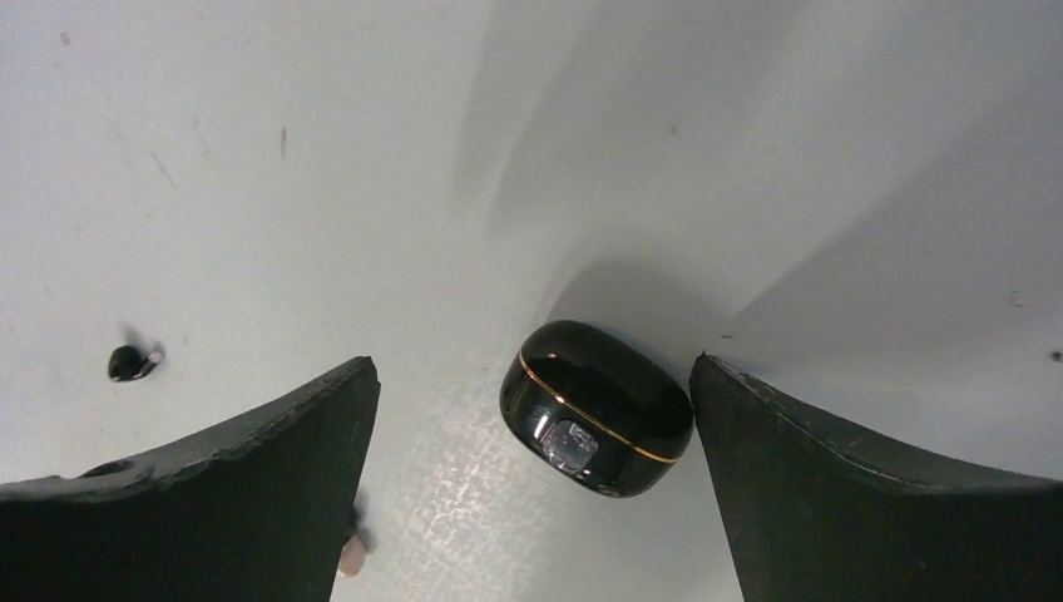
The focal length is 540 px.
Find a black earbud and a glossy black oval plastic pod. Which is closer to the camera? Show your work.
Black earbud: at (130, 366), depth: about 26.3 cm
Glossy black oval plastic pod: at (596, 408), depth: about 13.6 cm
Compare the depths: 13.6 < 26.3
Closer: glossy black oval plastic pod
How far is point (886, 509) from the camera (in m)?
0.066
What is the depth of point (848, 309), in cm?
12.9
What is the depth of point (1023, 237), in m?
0.110
